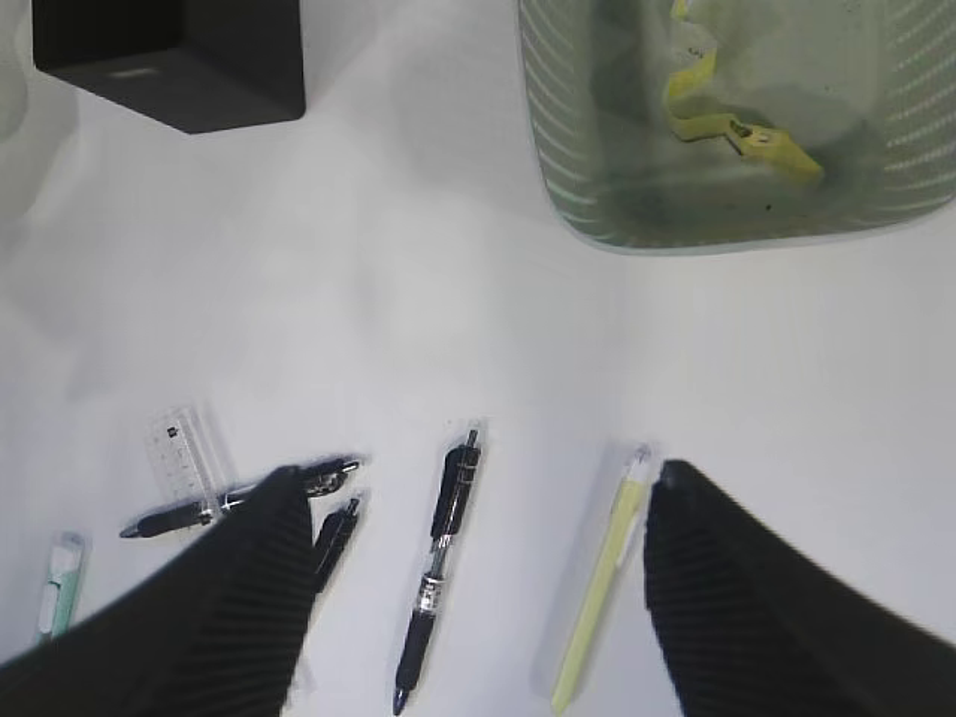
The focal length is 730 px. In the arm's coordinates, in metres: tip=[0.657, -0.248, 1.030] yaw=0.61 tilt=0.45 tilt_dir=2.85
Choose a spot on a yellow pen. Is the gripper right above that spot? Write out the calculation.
Yellow pen: at (635, 484)
Where the gripper would land: (606, 346)
Offset right in the image: about 0.015 m
Offset up in the image: about -0.061 m
Image right, in the arm's axes = (cos(yaw), sin(yaw)) = (cos(0.61), sin(0.61)) = (0.820, 0.573)
Image up, in the arm's axes = (-sin(yaw), cos(yaw)) = (-0.573, 0.820)
Move = offset right * image right + offset up * image up = 0.015 * (0.820, 0.573) + (-0.061) * (-0.573, 0.820) = (0.047, -0.041) m
New position = tip + move = (0.657, -0.248) + (0.047, -0.041) = (0.704, -0.289) m
Distance to move = sqrt(0.047^2 + (-0.041)^2) = 0.062 m
Lined up (within 0.02 m)? 0.062 >= 0.02, so no
